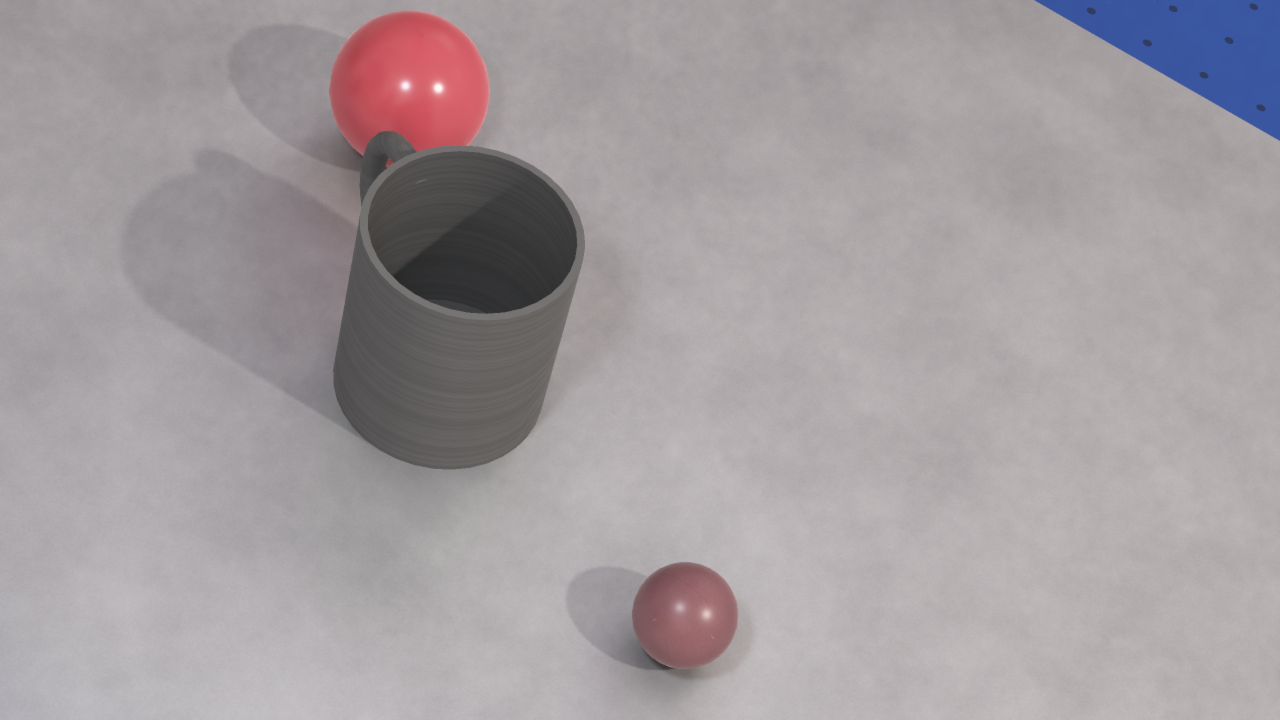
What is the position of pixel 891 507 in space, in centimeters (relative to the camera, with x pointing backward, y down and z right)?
(-107.3, 5.9, 10.1)

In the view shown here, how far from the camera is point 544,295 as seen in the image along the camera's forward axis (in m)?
1.050

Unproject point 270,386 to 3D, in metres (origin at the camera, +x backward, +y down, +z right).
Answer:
(-1.049, 0.010, -0.145)

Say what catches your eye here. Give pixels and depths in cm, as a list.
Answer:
- mug [464,261]: 106.8 cm

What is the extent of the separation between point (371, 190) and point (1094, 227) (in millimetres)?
360

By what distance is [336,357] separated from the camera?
41.29 inches

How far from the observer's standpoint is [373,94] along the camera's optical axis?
108.3cm

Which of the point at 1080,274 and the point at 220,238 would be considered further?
the point at 1080,274

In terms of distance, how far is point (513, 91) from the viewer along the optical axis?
1172mm

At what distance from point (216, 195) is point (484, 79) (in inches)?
4.75

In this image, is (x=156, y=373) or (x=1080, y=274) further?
(x=1080, y=274)

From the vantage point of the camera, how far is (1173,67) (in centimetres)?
235.9

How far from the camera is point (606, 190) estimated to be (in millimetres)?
1147

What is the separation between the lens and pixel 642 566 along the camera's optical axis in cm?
103.2

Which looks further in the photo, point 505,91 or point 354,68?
point 505,91

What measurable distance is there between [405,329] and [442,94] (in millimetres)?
142

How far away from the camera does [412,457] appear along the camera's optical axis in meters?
1.036

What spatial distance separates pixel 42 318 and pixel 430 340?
0.172 metres
